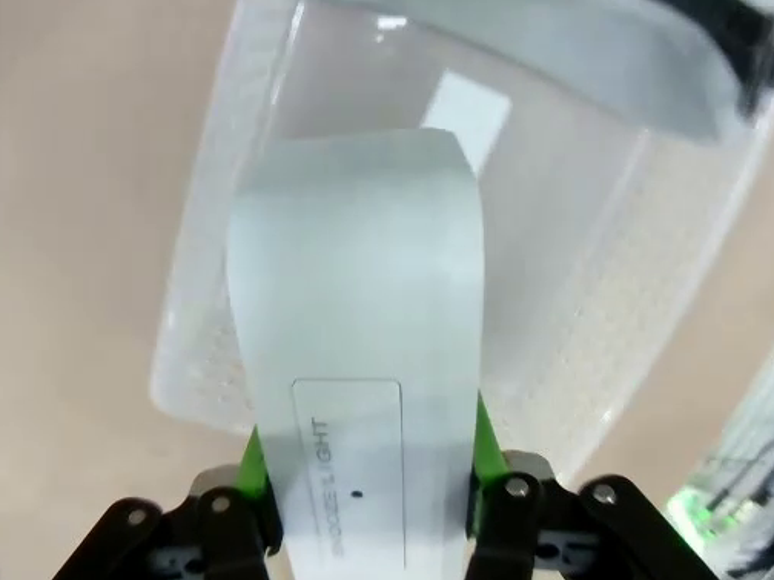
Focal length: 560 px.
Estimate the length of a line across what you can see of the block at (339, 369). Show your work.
True span ~ 4.6 cm
Endpoints: (244, 369), (479, 369)
Apparent span = 479 - 244 = 235 px
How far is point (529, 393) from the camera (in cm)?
31.9
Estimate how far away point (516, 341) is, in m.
0.307
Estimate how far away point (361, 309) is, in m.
0.100
